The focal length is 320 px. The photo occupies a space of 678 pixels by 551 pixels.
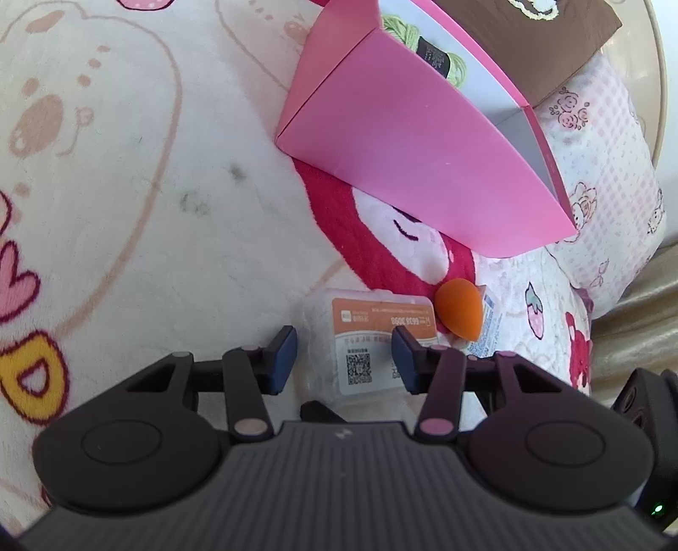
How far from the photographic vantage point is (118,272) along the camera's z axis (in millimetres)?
112

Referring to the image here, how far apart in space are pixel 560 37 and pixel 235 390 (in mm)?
570

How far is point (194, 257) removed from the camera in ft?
0.457

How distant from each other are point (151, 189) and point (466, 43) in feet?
1.140

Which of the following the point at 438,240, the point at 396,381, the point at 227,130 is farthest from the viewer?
the point at 438,240

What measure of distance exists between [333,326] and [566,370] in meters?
0.500

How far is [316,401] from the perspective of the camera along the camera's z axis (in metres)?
0.146

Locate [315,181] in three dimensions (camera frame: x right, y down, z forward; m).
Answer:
(-0.018, -0.054, 0.209)

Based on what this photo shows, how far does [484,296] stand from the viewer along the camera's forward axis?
0.276m

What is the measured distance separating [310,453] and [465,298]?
21.4cm

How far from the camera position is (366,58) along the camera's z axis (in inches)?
5.14

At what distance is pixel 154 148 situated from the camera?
5.54 inches

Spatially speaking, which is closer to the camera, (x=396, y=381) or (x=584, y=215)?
(x=396, y=381)

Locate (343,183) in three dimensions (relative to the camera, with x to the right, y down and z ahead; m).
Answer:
(0.001, -0.057, 0.227)

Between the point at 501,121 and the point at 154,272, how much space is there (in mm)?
446

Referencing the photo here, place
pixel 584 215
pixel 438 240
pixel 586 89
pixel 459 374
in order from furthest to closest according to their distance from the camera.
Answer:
pixel 584 215 > pixel 586 89 > pixel 438 240 > pixel 459 374

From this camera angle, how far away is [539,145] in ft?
1.050

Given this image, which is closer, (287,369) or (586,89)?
(287,369)

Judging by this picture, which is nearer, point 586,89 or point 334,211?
point 334,211

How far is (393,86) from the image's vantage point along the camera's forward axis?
14.5cm

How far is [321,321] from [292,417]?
0.051 metres

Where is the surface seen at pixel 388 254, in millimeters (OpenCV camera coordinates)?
(34, -5, 229)

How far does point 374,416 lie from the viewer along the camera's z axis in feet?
0.559
